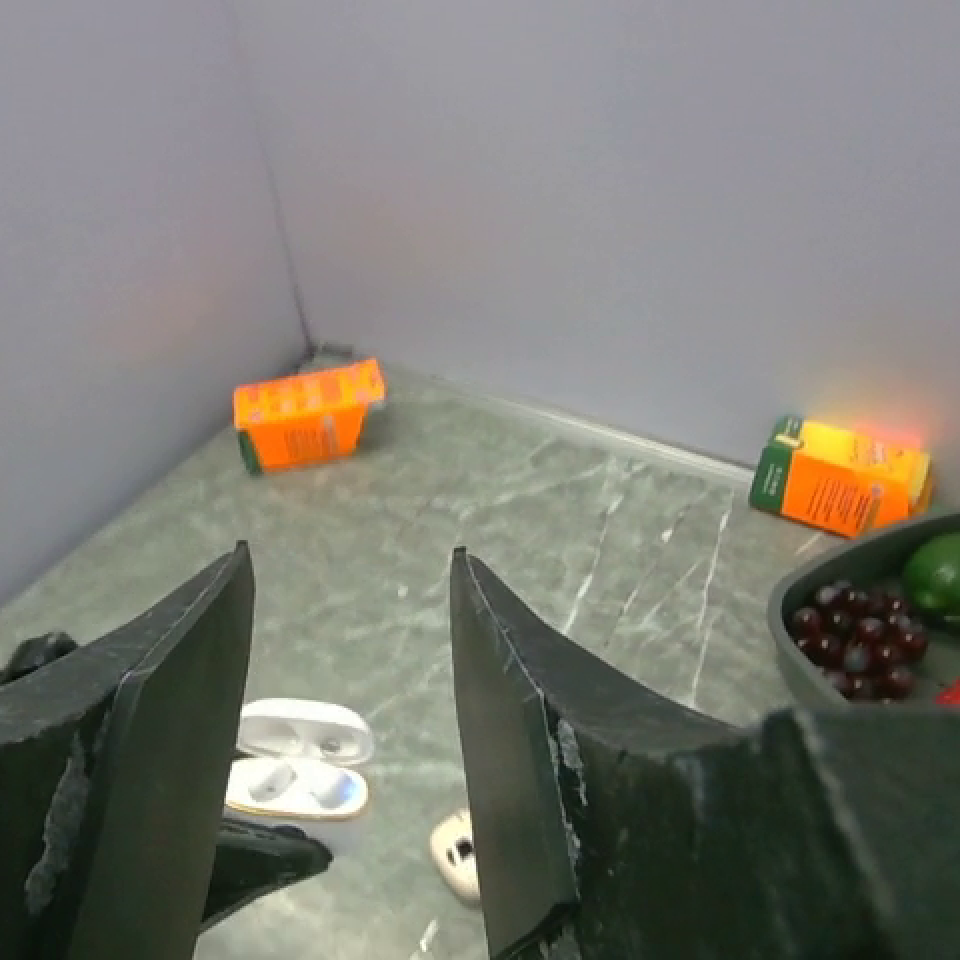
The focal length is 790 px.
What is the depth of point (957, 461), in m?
0.68
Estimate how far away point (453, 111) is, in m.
0.75
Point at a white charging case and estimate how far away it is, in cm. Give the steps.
Location: (295, 781)
Edges: (292, 828), (317, 702)
Size in the image = sqrt((317 - 292)^2 + (828 - 702)^2) = 128 px
True size: about 4.2 cm
Distance from the camera = focal length * true size / size in the image = 790 * 4.2 / 128 = 25.9 cm
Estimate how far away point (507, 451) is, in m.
0.85
